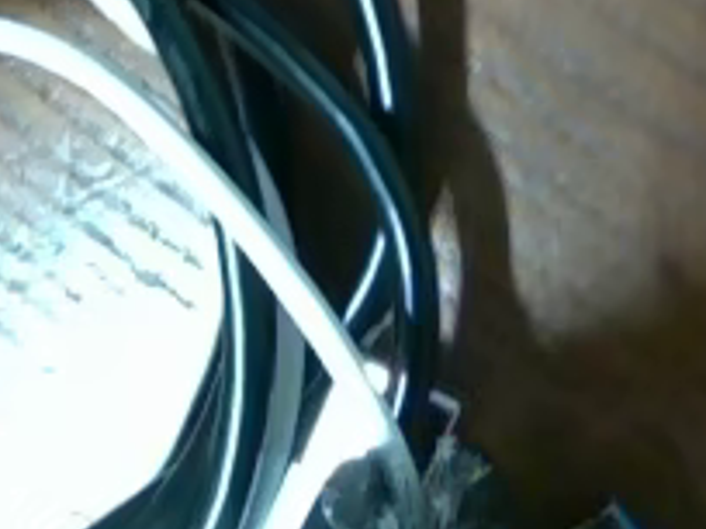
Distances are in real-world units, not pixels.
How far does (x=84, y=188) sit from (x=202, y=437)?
0.03 meters

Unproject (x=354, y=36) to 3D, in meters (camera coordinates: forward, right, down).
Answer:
(0.108, 0.000, -0.022)

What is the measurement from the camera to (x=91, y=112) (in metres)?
0.12

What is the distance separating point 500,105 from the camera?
0.349ft

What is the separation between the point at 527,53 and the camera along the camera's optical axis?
0.10m

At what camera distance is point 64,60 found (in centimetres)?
10.7

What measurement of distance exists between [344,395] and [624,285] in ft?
0.09

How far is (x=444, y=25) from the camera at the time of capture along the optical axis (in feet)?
0.35

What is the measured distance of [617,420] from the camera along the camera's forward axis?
0.353 ft

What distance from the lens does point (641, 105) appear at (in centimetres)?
10.3

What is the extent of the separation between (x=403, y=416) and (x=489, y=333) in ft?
0.04

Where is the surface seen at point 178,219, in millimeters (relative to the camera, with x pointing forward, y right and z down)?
(116, -18, -5)

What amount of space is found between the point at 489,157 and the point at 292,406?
0.03 meters

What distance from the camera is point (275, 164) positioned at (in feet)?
0.35

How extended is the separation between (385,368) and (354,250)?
0.01m

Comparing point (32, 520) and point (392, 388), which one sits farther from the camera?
point (32, 520)

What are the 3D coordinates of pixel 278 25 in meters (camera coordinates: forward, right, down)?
(0.103, -0.007, -0.022)

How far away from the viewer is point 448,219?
10.9cm
